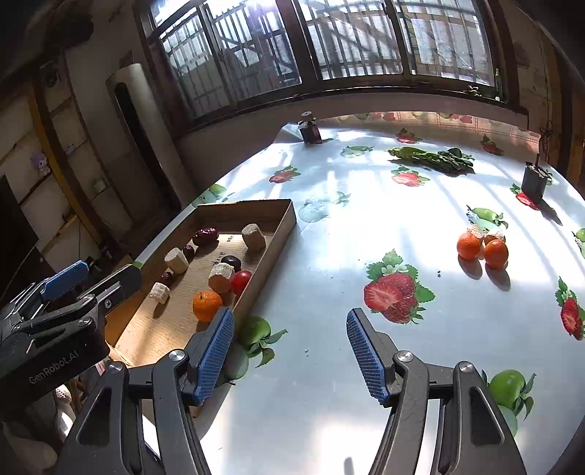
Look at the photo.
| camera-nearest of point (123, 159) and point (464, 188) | point (464, 188) |
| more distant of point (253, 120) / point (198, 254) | point (253, 120) |
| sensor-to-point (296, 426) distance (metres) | 0.139 |
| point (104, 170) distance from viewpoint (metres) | 1.291 |
